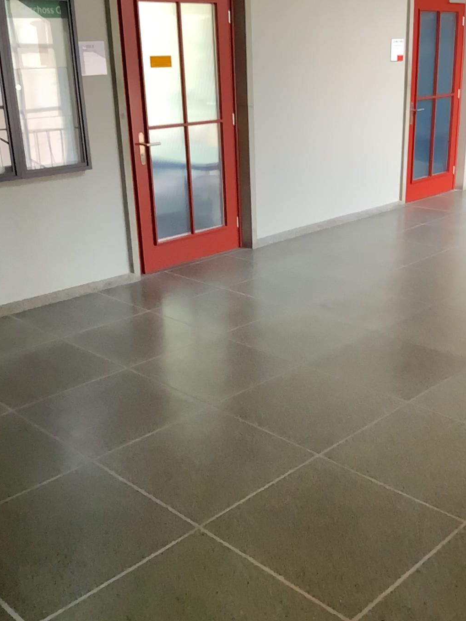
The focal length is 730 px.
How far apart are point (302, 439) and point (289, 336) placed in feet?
4.05

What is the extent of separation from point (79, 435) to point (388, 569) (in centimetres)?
154

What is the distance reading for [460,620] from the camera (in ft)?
6.99

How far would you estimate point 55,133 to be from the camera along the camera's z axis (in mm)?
4934

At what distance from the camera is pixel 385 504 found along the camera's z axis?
2712 mm

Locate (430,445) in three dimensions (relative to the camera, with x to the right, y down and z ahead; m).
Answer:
(0.84, 0.58, 3.11)

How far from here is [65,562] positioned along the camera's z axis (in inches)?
97.3

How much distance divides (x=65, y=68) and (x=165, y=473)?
3.07 meters

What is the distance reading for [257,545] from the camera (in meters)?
2.52

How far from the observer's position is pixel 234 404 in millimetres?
3546

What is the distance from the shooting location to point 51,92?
4.85 m

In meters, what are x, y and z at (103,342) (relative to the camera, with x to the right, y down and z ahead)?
(-0.76, 0.19, 4.36)

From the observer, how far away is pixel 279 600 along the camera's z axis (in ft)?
7.42

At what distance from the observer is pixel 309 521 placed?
2.63 metres

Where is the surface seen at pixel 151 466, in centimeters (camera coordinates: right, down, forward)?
(-34, 65, 303)
